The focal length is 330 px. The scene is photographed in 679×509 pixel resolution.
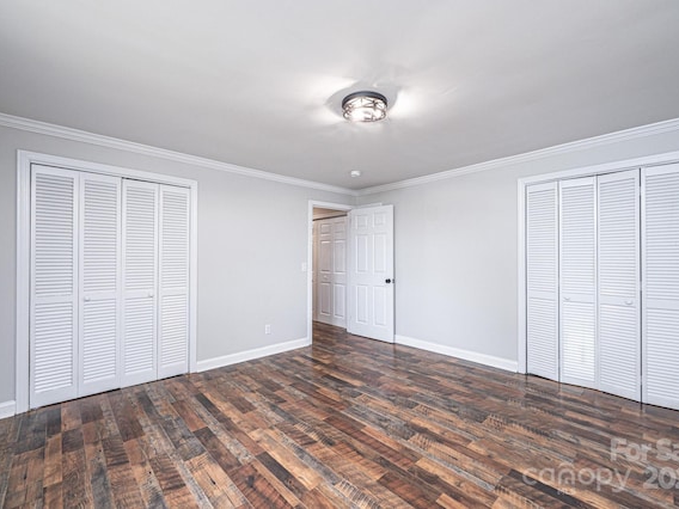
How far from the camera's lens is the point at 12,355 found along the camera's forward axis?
2.85 metres

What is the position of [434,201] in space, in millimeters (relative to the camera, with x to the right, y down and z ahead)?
(1329, -741, 4546)

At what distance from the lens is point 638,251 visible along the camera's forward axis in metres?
2.92

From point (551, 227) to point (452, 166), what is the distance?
1352 mm

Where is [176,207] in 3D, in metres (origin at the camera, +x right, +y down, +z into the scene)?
(-1.81, -0.53, 3.75)

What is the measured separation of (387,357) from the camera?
427 cm

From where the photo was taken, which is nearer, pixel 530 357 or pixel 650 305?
pixel 650 305

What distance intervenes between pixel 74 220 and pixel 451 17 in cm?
347

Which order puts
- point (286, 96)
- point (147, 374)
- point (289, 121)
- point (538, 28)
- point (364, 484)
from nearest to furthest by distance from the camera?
point (538, 28), point (364, 484), point (286, 96), point (289, 121), point (147, 374)

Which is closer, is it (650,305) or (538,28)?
(538,28)

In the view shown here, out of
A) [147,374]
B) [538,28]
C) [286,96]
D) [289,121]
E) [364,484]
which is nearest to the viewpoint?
[538,28]

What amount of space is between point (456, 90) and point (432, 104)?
0.24 m

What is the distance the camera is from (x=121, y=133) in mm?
3125

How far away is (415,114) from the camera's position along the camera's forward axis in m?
2.61

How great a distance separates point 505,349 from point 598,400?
0.99 m

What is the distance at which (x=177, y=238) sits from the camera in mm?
3757

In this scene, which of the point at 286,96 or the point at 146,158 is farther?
the point at 146,158

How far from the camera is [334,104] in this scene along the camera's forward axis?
2477 millimetres

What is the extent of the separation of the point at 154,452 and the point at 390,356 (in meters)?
2.80

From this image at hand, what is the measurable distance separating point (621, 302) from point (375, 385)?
247 cm

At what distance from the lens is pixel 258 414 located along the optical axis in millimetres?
2794

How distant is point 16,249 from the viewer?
2868 millimetres

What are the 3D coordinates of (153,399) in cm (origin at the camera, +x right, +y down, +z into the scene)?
(-171, 134, 313)
